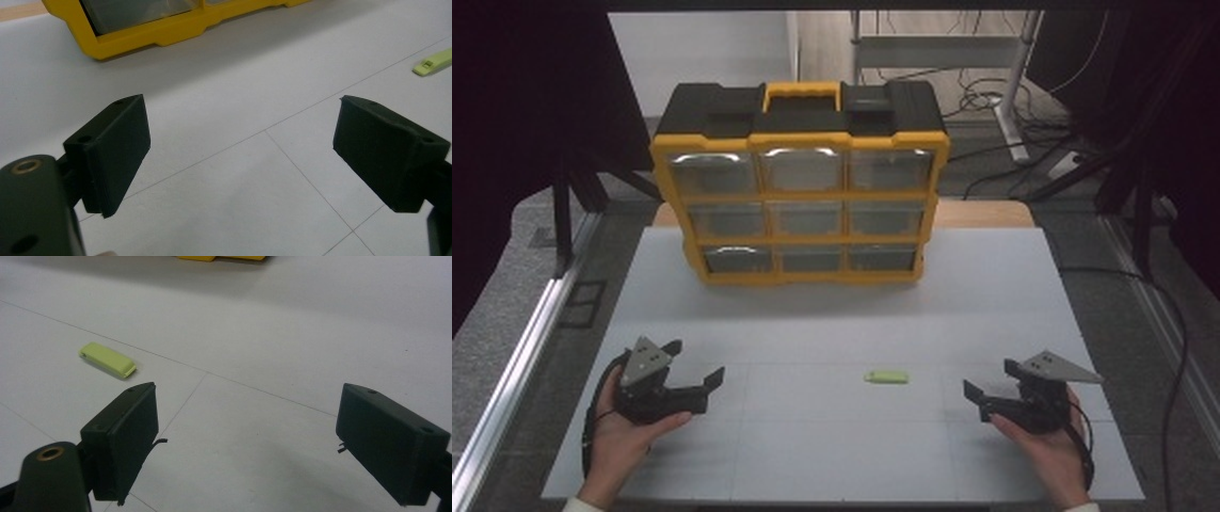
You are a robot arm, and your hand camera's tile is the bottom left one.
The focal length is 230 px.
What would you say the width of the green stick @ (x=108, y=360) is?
0.7 inches
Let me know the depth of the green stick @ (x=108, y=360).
7.3 inches
